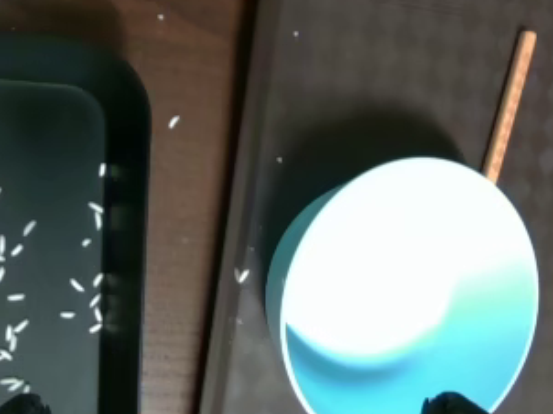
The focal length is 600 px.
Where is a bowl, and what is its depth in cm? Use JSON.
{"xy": [401, 281], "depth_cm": 28.0}
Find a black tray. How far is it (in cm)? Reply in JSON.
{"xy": [55, 116], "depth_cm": 22.9}
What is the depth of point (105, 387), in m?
0.241
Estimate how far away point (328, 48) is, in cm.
26.6
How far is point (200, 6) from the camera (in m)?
0.248
